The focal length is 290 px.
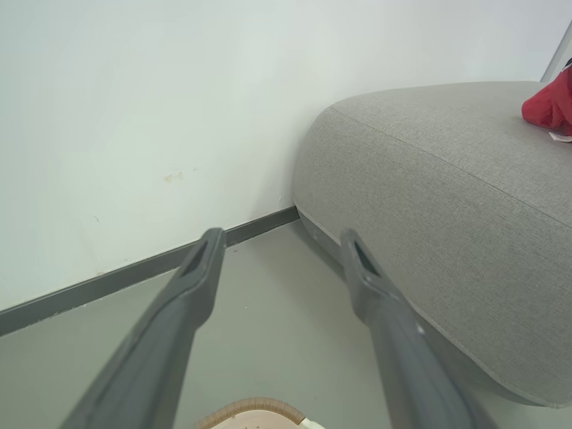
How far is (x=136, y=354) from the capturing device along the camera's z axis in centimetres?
6.1

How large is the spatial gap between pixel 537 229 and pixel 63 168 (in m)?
0.57

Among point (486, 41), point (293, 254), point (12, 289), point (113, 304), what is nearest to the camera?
point (12, 289)

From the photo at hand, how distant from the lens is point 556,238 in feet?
0.99

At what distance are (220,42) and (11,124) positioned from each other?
0.916 feet

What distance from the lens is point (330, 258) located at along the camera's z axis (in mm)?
652

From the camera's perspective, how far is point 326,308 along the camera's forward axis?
0.55 meters

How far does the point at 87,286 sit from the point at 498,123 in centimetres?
70.8

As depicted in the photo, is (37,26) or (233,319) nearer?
(37,26)

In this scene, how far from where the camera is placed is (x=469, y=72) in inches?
34.57

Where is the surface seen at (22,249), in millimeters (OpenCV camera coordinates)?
(-370, 49, 384)

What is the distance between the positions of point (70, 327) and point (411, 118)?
64.0 centimetres

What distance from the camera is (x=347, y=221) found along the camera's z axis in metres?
0.50

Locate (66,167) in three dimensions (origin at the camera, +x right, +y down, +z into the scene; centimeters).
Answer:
(-28.9, -6.3, 36.9)

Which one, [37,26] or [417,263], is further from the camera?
[417,263]

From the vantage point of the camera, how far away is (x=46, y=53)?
30.2 cm

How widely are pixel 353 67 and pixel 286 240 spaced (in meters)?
0.39

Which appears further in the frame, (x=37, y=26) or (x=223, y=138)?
(x=223, y=138)

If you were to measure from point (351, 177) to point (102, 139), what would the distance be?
36.5 cm

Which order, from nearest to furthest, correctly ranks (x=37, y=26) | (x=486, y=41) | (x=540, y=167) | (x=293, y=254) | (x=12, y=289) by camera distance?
(x=37, y=26), (x=540, y=167), (x=12, y=289), (x=293, y=254), (x=486, y=41)

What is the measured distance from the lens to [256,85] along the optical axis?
1.584 feet

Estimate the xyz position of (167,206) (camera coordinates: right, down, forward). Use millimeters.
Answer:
(-205, -14, 497)

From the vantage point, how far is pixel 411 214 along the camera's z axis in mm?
406
